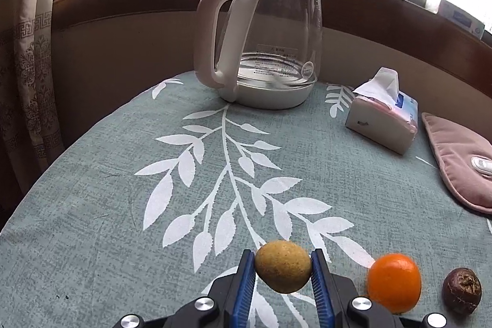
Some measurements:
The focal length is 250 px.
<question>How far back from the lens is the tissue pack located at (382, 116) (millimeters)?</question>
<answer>286 mm</answer>
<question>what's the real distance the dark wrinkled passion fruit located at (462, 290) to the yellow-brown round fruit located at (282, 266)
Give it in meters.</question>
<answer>0.148 m</answer>
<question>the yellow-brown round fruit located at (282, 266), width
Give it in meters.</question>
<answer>0.028 m</answer>
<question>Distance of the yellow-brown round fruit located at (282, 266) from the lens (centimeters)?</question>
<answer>10.7 cm</answer>
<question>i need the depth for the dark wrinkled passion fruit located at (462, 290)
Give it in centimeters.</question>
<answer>14.4 cm</answer>
